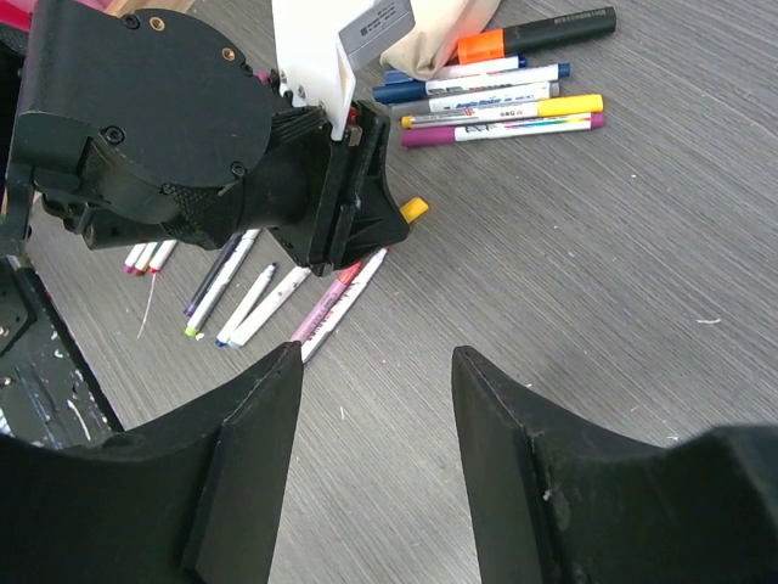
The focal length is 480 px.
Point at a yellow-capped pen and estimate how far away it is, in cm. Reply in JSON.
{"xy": [574, 104], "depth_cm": 31.9}
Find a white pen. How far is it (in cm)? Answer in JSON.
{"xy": [263, 280], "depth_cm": 39.2}
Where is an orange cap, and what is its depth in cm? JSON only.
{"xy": [488, 45], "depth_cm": 33.8}
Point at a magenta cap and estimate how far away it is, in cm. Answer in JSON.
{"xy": [422, 136], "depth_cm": 35.7}
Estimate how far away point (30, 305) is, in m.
0.50
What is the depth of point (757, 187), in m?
0.28
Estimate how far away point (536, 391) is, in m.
0.31
